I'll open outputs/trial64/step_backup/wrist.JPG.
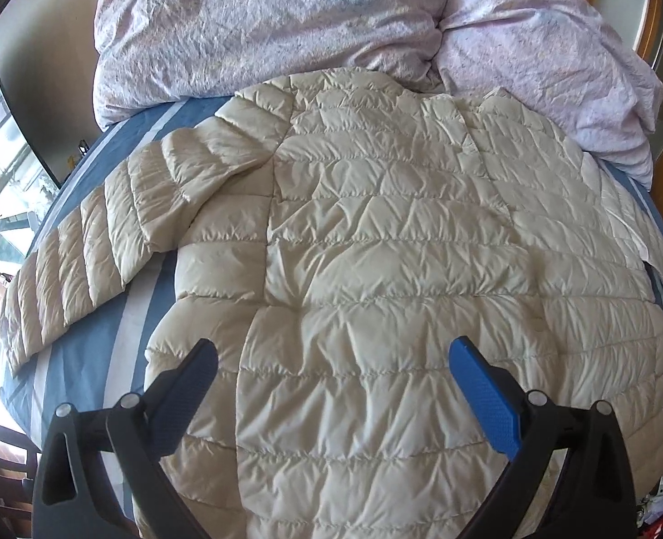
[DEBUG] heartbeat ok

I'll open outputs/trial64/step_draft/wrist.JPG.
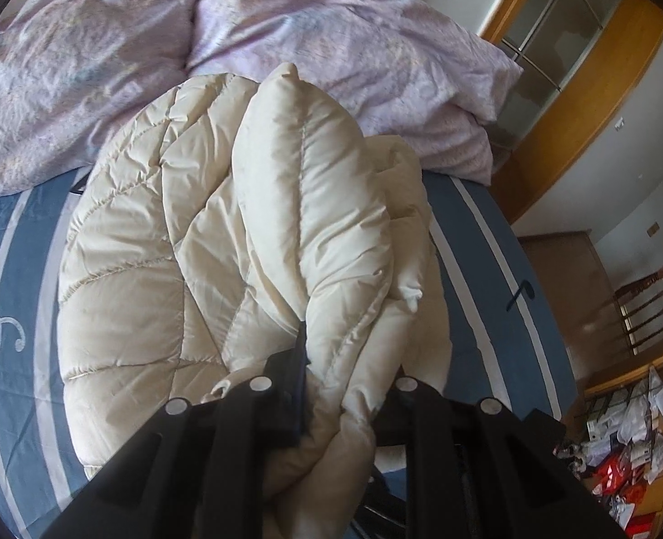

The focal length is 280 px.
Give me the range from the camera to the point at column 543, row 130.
I'd estimate 98.9 centimetres.
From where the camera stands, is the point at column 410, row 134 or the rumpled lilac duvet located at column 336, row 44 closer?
Closer: the rumpled lilac duvet located at column 336, row 44
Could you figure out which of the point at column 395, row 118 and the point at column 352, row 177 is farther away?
The point at column 395, row 118, it's more distant.
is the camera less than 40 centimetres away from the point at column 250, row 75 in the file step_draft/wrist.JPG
Yes
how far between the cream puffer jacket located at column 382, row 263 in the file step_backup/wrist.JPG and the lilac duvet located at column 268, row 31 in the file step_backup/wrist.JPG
They're about 36.6 centimetres apart.
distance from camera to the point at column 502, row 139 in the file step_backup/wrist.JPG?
That's 26.8 centimetres.
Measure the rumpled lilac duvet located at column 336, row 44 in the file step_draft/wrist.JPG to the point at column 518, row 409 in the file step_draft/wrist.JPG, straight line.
I'd say 51.7 centimetres.
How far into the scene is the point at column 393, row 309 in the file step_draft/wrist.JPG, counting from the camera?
Roughly 9.0 centimetres.
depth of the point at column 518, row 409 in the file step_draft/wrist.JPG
Roughly 27.3 centimetres.
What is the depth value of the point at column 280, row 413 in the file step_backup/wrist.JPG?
The point at column 280, row 413 in the file step_backup/wrist.JPG sits about 13.2 centimetres away.
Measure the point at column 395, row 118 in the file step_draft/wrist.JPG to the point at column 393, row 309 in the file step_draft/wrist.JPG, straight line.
Roughly 34.3 centimetres in a straight line.
